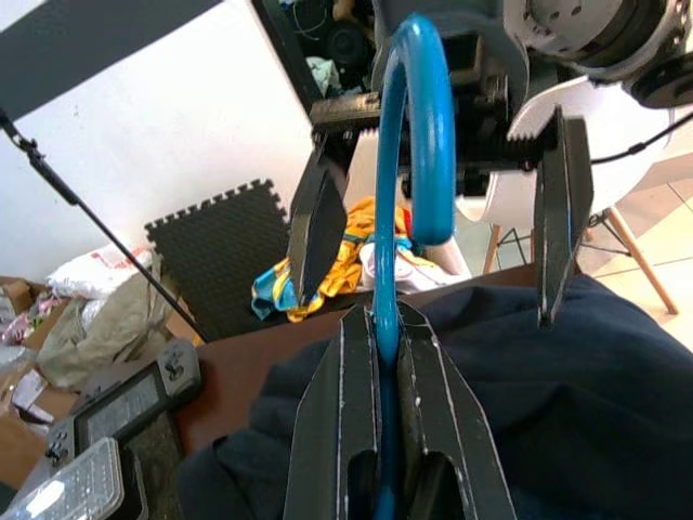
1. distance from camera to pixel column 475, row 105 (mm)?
167
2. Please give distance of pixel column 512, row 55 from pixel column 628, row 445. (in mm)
187
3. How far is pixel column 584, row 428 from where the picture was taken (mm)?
219
